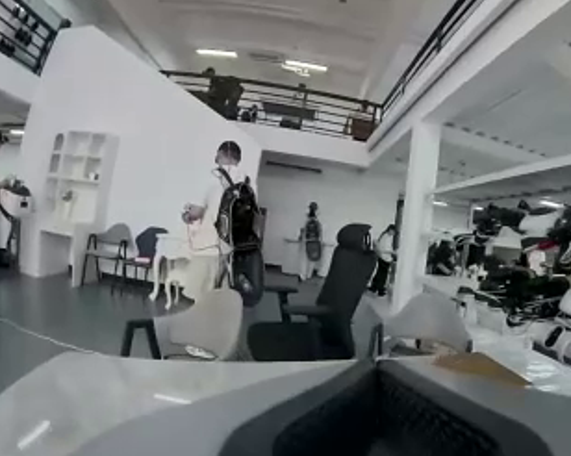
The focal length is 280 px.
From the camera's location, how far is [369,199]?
5.747 m

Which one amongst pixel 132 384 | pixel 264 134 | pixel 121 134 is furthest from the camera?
pixel 264 134

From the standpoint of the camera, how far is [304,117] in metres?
5.467

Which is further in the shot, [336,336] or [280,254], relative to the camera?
[280,254]

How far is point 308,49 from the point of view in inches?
288.32

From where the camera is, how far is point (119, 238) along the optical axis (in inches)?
146.36

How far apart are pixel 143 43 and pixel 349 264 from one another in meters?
7.826

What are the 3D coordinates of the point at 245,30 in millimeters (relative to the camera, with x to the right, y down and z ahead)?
(-1373, -5339, 6992)

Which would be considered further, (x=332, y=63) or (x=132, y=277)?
(x=332, y=63)

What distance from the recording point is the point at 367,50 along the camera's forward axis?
6.767 m

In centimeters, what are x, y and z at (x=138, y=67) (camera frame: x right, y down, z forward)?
(-223.3, -222.7, 373.9)

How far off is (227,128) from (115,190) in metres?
1.722

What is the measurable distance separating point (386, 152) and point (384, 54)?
3306mm

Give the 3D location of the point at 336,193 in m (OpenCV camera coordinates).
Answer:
(1.041, -0.724, 5.785)

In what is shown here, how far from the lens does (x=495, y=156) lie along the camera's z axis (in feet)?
10.517

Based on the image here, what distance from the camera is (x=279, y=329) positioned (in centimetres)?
175.8

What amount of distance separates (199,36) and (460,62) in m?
8.056

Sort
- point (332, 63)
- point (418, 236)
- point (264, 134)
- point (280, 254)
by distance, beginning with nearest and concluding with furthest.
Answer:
point (418, 236)
point (264, 134)
point (280, 254)
point (332, 63)

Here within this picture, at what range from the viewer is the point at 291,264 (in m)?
5.867

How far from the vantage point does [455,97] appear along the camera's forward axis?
77.75 inches

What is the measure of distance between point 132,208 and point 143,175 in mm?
460

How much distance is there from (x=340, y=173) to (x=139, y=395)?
5.634 metres

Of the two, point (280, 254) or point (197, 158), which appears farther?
point (280, 254)
